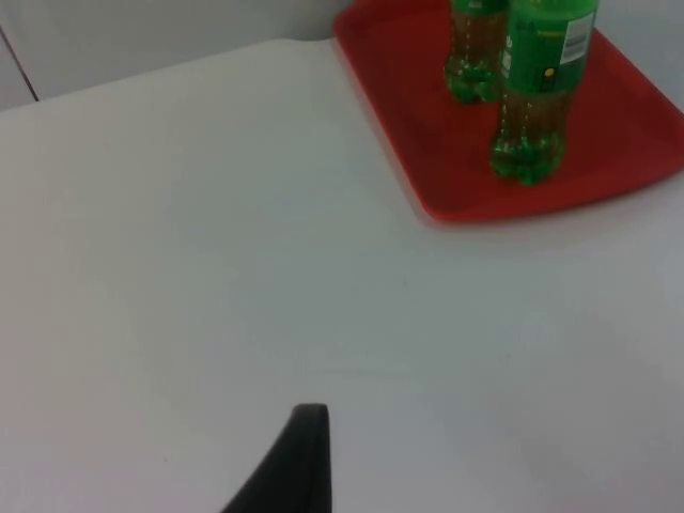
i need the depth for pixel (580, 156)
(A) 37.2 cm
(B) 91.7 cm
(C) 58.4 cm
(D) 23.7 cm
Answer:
C
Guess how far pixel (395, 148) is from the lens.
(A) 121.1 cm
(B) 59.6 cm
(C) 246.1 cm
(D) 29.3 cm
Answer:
B
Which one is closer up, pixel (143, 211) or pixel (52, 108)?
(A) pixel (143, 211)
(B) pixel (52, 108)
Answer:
A
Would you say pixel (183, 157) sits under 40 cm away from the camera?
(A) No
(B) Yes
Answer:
A
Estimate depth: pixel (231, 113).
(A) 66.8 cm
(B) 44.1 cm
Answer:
A
